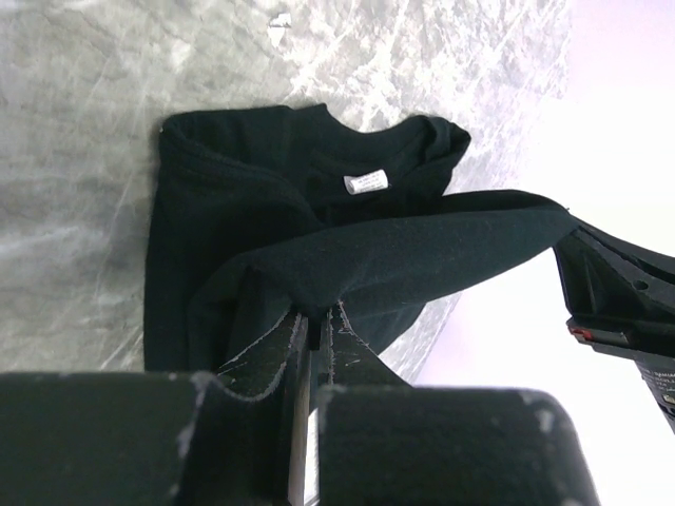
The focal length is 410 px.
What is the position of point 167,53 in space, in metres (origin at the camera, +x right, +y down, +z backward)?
(-0.059, -0.071, -0.143)

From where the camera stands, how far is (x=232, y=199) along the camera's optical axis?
18.4 centimetres

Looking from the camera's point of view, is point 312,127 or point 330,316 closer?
point 330,316

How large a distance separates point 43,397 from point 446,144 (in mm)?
340

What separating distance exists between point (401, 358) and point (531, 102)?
379mm

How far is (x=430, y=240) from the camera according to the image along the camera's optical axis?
0.659 feet

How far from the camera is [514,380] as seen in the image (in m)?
0.675

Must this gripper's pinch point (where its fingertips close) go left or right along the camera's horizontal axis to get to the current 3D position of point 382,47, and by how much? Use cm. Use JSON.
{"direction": "right", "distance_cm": 3.3}

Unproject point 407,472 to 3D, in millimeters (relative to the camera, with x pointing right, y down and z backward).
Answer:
(5, 15, -29)

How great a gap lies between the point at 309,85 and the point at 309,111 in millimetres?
12

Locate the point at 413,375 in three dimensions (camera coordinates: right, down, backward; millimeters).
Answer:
(131, 202, -695)

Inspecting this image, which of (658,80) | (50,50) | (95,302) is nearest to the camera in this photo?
(50,50)

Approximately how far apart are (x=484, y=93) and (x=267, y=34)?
0.281m

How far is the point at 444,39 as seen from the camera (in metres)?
0.285

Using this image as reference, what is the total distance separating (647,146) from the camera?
63.8 centimetres

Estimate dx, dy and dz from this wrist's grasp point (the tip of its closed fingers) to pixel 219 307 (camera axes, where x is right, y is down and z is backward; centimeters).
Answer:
(-4.7, 0.6, -3.7)

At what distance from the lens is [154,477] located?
0.096 ft

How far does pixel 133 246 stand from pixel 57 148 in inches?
1.89

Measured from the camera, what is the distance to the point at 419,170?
1.034 ft

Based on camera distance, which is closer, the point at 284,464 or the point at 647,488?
the point at 284,464

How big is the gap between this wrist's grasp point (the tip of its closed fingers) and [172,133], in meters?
0.083

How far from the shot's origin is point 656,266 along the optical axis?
0.271 metres

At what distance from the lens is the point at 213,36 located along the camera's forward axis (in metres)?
0.153

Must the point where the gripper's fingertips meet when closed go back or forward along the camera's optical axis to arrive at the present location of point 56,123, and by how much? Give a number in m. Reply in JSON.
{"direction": "back", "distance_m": 0.024}

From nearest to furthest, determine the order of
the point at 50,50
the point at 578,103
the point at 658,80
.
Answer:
the point at 50,50 < the point at 658,80 < the point at 578,103
